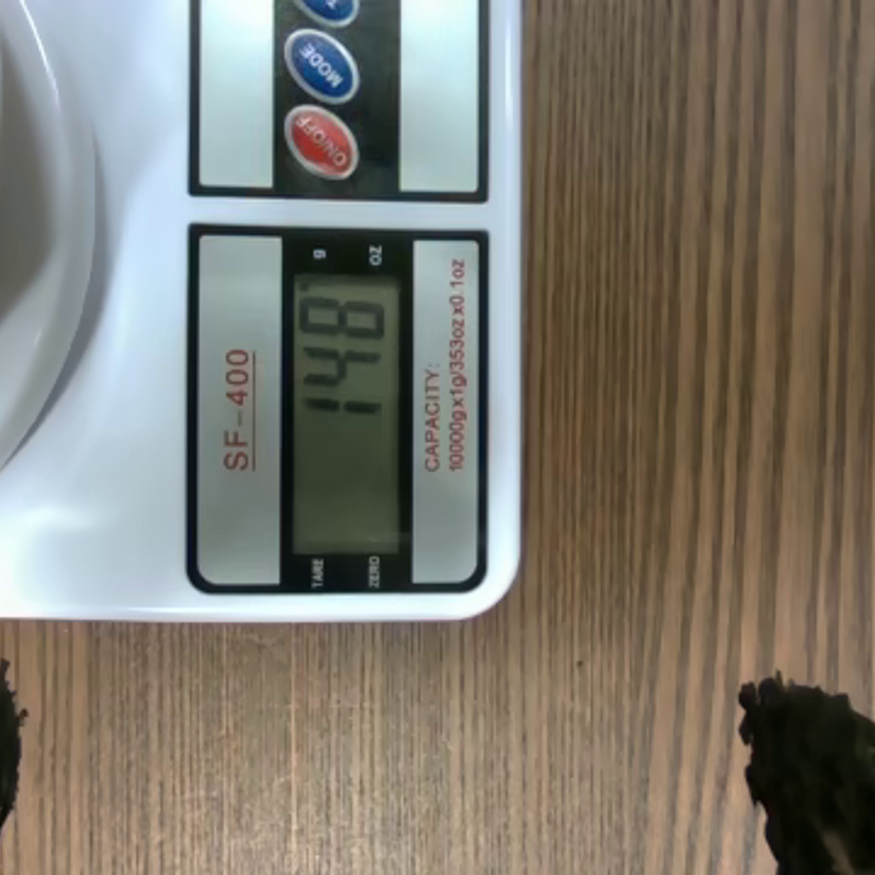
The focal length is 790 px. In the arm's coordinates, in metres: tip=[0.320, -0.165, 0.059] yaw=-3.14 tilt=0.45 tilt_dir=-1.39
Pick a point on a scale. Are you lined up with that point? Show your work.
Scale: at (356, 606)
Spot straight below the gripper: (423, 615)
Error right in the picture: about -0.012 m
Error up in the picture: about 0.001 m
Picture right, in the arm's axes = (cos(yaw), sin(yaw)) = (cos(-3.14), sin(-3.14)) = (-1.000, -0.002)
Picture up, in the arm's axes = (-sin(yaw), cos(yaw)) = (0.002, -1.000)
Move = error right * picture right + error up * picture up = -0.012 * (-1.000, -0.002) + 0.001 * (0.002, -1.000) = (0.012, -0.001) m
Target = tip + move = (0.320, -0.165) + (0.012, -0.001) = (0.332, -0.166) m
Length of the move = sqrt(0.012^2 + (-0.001)^2) = 0.012 m
Lined up (within 0.02 m)? 0.012 < 0.02, so yes
